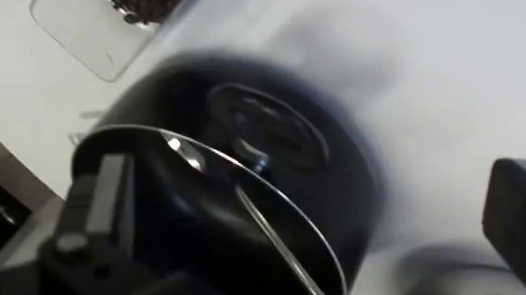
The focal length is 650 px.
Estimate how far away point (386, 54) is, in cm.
43.8
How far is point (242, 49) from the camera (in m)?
0.503
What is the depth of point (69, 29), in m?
0.600
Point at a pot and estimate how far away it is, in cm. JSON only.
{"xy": [245, 243], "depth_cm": 63.8}
